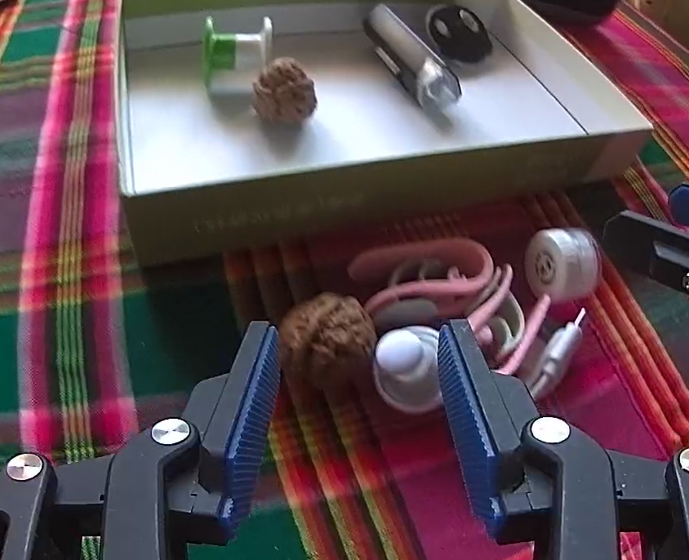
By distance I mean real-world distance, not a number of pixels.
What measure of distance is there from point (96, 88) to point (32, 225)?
0.088 meters

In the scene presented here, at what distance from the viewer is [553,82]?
0.264 meters

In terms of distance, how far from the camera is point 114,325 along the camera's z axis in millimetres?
151

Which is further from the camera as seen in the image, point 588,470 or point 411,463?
point 411,463

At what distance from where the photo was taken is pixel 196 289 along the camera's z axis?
0.164 metres

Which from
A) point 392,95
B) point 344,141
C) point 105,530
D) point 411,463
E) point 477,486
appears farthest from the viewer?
point 392,95

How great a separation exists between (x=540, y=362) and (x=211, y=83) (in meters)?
0.183

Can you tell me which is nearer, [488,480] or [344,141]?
[488,480]

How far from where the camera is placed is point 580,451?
0.074 meters

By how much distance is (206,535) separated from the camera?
0.071 metres

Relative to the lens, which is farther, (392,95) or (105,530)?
(392,95)

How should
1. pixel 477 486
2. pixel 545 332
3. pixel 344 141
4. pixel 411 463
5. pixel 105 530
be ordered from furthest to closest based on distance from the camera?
pixel 344 141 → pixel 545 332 → pixel 411 463 → pixel 477 486 → pixel 105 530

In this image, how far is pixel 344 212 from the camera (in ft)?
0.568

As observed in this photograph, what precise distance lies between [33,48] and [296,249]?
0.669ft

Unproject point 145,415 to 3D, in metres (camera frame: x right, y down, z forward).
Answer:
(-0.058, 0.041, 0.138)

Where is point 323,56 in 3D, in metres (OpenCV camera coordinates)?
(-0.012, -0.118, 0.249)

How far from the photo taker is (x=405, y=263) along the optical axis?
167 millimetres

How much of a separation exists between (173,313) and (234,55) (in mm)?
122

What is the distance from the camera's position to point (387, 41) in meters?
0.233

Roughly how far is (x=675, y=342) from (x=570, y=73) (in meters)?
0.162

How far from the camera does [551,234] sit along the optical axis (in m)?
0.171

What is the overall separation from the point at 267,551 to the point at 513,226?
0.156 metres

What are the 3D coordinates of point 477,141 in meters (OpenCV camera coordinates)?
(0.064, -0.066, 0.229)
